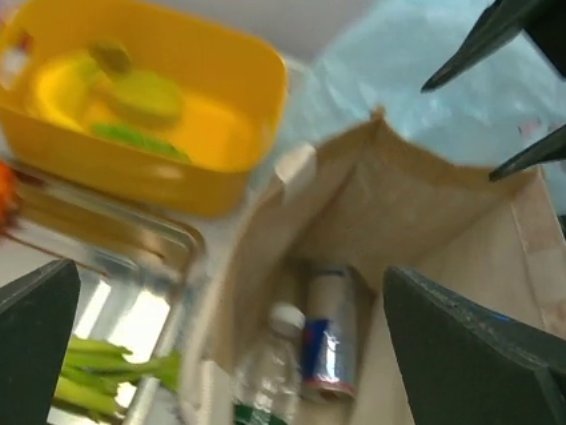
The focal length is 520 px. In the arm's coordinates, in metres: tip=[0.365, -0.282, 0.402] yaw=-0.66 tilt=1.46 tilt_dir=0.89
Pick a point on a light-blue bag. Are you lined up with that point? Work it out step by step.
Light-blue bag: at (512, 100)
Going straight down, the gripper lands at: (178, 398)
Gap right in the picture ≈ 0.238 m
Gap up in the picture ≈ 0.223 m
Picture right, in the arm's axes = (cos(yaw), sin(yaw)) = (cos(-0.66), sin(-0.66)) = (0.790, -0.613)
Picture up, in the arm's axes = (-sin(yaw), cos(yaw)) = (0.613, 0.790)
Move = gap right × picture right + gap up × picture up = 0.238 × (0.790, -0.613) + 0.223 × (0.613, 0.790) = (0.325, 0.030) m
Goal = tip + move = (0.365, -0.282) + (0.325, 0.030) = (0.690, -0.252) m
Length of the move = √(0.325² + 0.030²) = 0.326 m
Lined up (within 0.02 m)? 0.326 ≥ 0.02, so no
